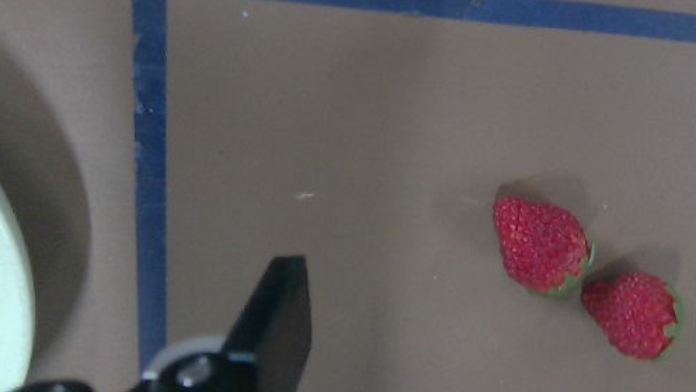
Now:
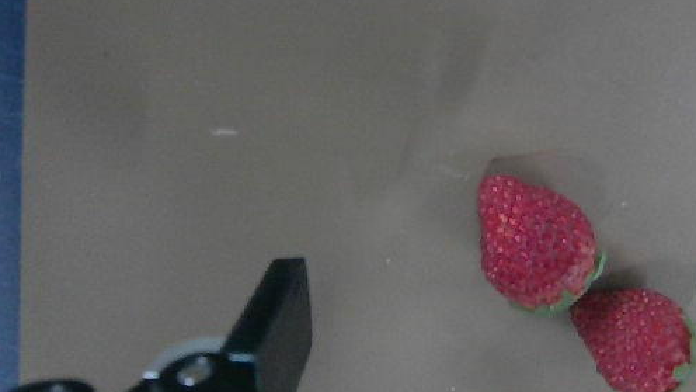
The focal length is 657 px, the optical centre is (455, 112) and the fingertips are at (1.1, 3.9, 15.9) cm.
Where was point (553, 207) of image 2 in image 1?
[548, 213]
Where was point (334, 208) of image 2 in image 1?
[388, 240]
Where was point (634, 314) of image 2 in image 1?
[628, 290]
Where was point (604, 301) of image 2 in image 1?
[604, 286]
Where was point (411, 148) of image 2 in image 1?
[439, 186]
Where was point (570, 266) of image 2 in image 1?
[566, 253]
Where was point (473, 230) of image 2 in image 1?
[494, 240]
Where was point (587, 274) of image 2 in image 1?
[581, 259]
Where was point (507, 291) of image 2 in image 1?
[524, 281]
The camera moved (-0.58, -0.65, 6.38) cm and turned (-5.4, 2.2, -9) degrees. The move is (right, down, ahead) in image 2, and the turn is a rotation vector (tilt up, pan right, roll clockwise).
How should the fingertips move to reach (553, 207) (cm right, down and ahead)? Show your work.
In image 1: (548, 213)
Lens distortion: small
Corrected for the turn = (548, 213) rotated by (5.4, -2.2, 9) degrees = (510, 161)
Shift in y = 161 - 207 = -46 px
Pixels from centre = 161 - 112 = 49 px
Depth = (focal length * move down - pixels from centre * move ahead) / shift = (657 * (-0.65) - 49 * 6.38) / (-46) = (-427.05 - 312.62) / (-46) = -739.67 / (-46) = 16.1 cm
Right of the camera = (x - centre x) * depth / focal length = (553 - 455) * 16.1 / 657 = 2.4 cm
Down from the camera = (y - centre y) * depth / focal length = (207 - 112) * 16.1 / 657 = 2.3 cm
From the fingertips = (right, down, depth) - fingertips = (2.4, 2.3, 16.1) - (1.1, 3.9, 15.9) = (1.3, -1.6, 0.2) cm
Between the fingers? maybe
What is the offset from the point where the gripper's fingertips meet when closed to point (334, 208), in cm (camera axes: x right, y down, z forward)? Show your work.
In image 1: (388, 240)
Lens distortion: small
Corrected for the turn = (388, 240) rotated by (5.4, -2.2, 9) degrees = (349, 164)
Shift in y = 164 - 208 = -44 px
Pixels from centre = 164 - 112 = 52 px
Depth = (focal length * move down - pixels from centre * move ahead) / shift = (657 * (-0.65) - 52 * 6.38) / (-44) = (-427.05 - 331.76) / (-44) = -758.81 / (-44) = 17.2 cm
Right of the camera = (x - centre x) * depth / focal length = (334 - 455) * 17.2 / 657 = -3.2 cm
Down from the camera = (y - centre y) * depth / focal length = (208 - 112) * 17.2 / 657 = 2.5 cm
From the fingertips = (right, down, depth) - fingertips = (-3.2, 2.5, 17.2) - (1.1, 3.9, 15.9) = (-4.3, -1.4, 1.3) cm
Between the fingers? maybe
